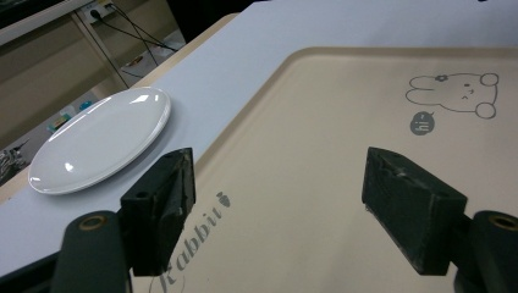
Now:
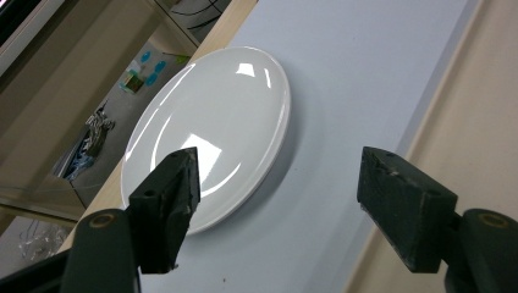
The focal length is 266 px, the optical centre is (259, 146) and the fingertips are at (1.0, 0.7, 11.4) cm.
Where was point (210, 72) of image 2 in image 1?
[118, 104]
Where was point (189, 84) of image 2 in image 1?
[100, 112]
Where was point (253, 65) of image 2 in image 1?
[149, 95]
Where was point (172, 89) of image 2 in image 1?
[84, 115]
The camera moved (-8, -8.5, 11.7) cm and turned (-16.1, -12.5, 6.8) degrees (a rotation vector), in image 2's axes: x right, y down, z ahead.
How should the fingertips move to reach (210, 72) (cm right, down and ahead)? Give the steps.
Same point in image 1: (118, 104)
Lens distortion: small, but the point shifts too little to triangulate reliably
Estimated depth ≈ 29.3 cm
Right of the camera = (x − centre x) × depth / focal length = (210 − 259) × 29.3 / 266 = -5.4 cm
Down from the camera = (y − centre y) × depth / focal length = (72 − 146) × 29.3 / 266 = -8.2 cm
From the fingertips = (right, down, depth) − fingertips = (-5.4, -8.2, 29.3) − (1.0, 0.7, 11.4) = (-6.4, -8.9, 17.9) cm
Between the fingers? no
